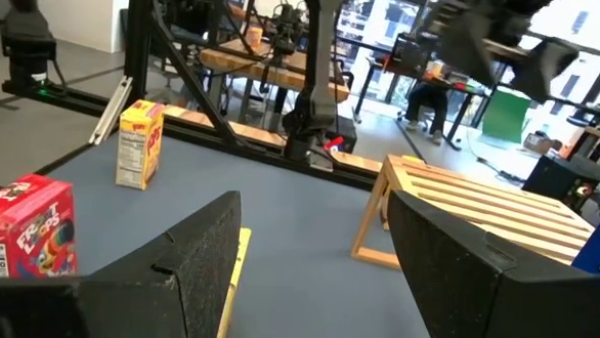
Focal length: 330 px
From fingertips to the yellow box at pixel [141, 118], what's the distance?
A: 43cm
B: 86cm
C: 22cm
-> A
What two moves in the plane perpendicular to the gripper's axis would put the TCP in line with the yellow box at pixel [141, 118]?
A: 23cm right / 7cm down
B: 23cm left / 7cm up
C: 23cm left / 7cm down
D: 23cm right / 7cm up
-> C
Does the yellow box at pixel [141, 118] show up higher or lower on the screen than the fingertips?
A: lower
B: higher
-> B
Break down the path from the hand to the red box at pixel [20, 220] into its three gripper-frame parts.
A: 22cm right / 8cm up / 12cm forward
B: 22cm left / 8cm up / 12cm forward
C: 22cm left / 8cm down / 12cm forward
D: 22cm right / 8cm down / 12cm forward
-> C
